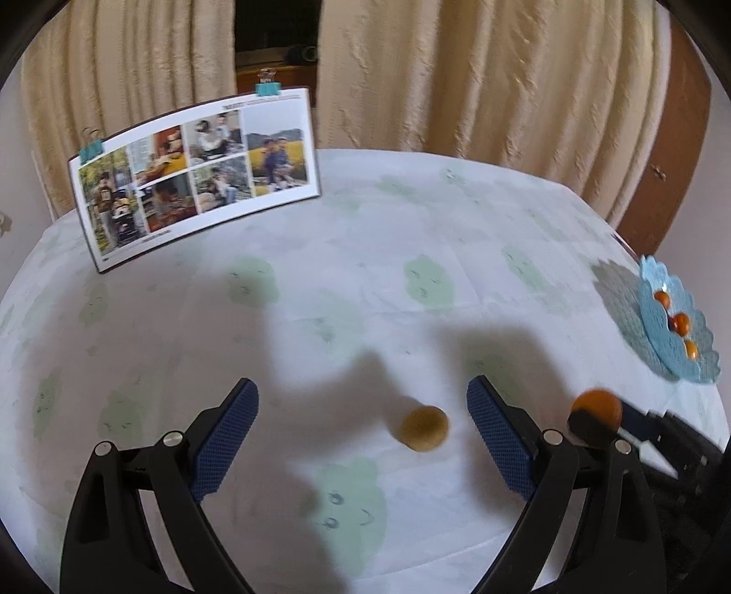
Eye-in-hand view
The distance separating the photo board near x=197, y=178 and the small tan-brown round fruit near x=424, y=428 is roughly 31.1 cm.
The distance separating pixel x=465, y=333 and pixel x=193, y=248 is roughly 27.4 cm.
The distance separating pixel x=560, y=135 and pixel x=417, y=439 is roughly 92.5 cm.
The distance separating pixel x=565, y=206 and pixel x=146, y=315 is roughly 65.9 cm.
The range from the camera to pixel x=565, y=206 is 42.2 cm.
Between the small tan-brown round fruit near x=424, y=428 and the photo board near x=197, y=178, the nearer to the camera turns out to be the small tan-brown round fruit.
